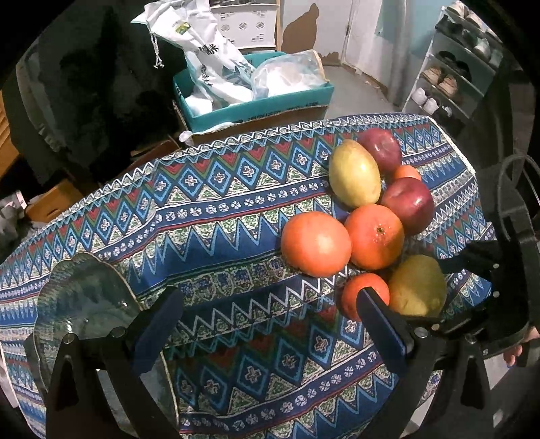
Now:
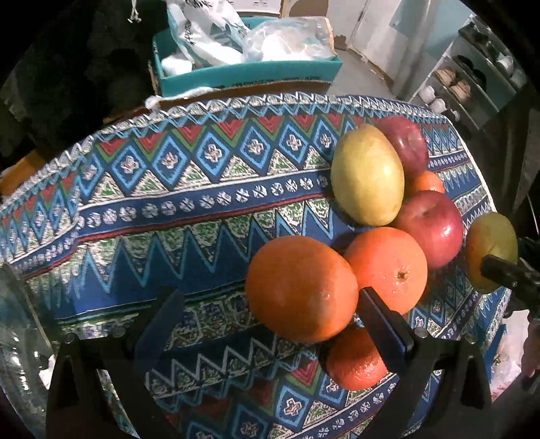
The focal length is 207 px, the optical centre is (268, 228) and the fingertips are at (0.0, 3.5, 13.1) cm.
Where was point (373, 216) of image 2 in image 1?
[359, 199]
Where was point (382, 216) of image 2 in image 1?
[365, 197]
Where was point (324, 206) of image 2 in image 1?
[328, 200]
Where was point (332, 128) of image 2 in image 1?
[328, 145]
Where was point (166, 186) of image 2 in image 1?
[220, 194]
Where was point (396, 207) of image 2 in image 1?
[375, 191]
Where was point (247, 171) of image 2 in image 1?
[272, 181]
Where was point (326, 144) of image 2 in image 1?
[325, 157]
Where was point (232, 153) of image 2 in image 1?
[261, 171]
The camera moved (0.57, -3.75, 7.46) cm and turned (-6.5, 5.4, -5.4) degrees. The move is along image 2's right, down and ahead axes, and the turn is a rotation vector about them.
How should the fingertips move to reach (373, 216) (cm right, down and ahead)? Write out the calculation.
Same point in image 1: (359, 199)
Lens distortion: small
Corrected for the turn = (359, 199) rotated by (6.5, -5.4, 5.4) degrees = (341, 184)
Disparity in x = 341 − 373 = -32 px
Pixels from centre = 341 − 268 = 73 px
Depth = (focal length × move right − pixels from centre × move ahead) ÷ disparity = (207 × 0.57 − 73 × 7.46) ÷ (-32) = (117.99 − 544.58) ÷ (-32) = -426.59 ÷ (-32) = 13.3 cm
Right of the camera ≈ 7.4 cm
Down from the camera ≈ -0.8 cm
From the fingertips = (right, down, depth) − fingertips = (7.4, -0.8, 13.3) − (0.0, 3.5, 13.1) = (7.4, -4.3, 0.2) cm
Would the fingertips close on that exact spot? no
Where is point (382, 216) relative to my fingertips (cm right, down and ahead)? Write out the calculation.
Same point in image 1: (365, 197)
Lens distortion: noticeable, but triangulation still works here
Corrected for the turn = (365, 197) rotated by (6.5, -5.4, 5.4) degrees = (347, 183)
Disparity in x = 347 − 382 = -35 px
Pixels from centre = 347 − 268 = 79 px
Depth = (focal length × move right − pixels from centre × move ahead) ÷ disparity = (207 × 0.57 − 79 × 7.46) ÷ (-35) = (117.99 − 589.34) ÷ (-35) = -471.35 ÷ (-35) = 13.5 cm
Right of the camera ≈ 8.3 cm
Down from the camera ≈ -0.9 cm
From the fingertips = (right, down, depth) − fingertips = (8.3, -0.9, 13.5) − (0.0, 3.5, 13.1) = (8.3, -4.4, 0.4) cm
Would the fingertips close on that exact spot? no
